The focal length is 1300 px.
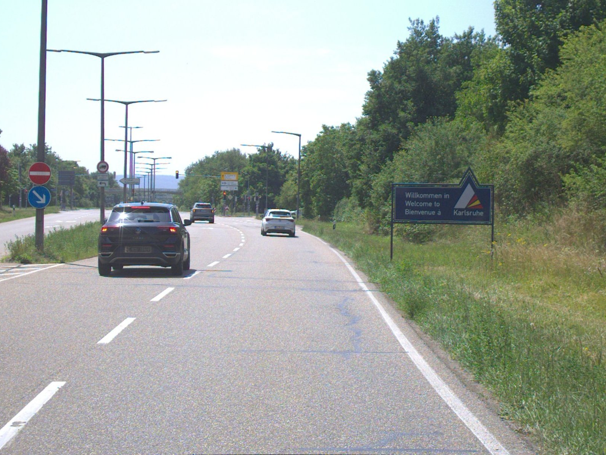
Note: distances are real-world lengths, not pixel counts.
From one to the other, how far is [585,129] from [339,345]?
29.2 meters

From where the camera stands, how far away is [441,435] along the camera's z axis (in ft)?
28.5

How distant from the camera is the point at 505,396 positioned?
10.3 meters

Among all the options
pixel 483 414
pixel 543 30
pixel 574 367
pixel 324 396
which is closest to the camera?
pixel 483 414

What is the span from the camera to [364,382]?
1116cm

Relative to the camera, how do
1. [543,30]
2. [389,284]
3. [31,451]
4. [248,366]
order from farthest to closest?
[543,30] → [389,284] → [248,366] → [31,451]

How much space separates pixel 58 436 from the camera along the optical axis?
8.36 m

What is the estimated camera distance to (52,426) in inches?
345

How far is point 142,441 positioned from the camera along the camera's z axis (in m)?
8.29

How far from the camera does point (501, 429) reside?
28.9 feet

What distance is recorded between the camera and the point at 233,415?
9.31m

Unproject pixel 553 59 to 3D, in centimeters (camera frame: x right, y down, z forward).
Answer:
(987, -656, 5128)

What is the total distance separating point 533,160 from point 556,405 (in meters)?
36.9

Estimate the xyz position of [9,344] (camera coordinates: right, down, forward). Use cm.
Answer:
(-313, 124, 1381)

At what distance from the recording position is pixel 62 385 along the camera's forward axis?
10.7m

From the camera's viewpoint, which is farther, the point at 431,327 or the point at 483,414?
the point at 431,327

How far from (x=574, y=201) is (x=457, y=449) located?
33.5 metres

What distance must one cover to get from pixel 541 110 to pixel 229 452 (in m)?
42.4

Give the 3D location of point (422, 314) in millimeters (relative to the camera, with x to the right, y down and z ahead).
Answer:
(1603, 1155, 17481)

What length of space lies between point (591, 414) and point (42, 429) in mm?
3724

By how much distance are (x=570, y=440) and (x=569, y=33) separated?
4431cm

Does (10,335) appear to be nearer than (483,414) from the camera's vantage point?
No

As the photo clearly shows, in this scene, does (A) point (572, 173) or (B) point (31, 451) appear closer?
(B) point (31, 451)
